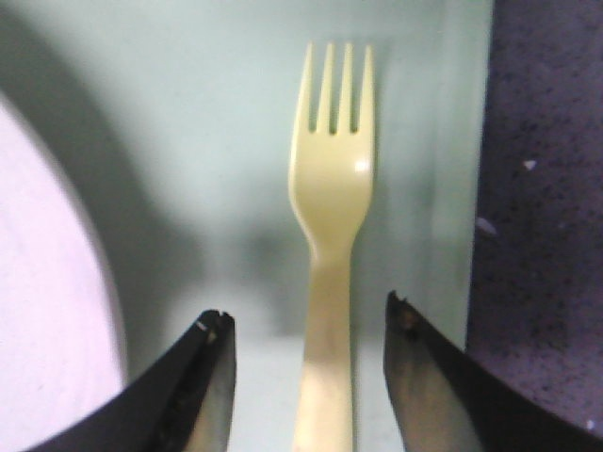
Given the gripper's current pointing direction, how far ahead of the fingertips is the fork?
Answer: About 40mm
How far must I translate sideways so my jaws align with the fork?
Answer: Right by 7mm
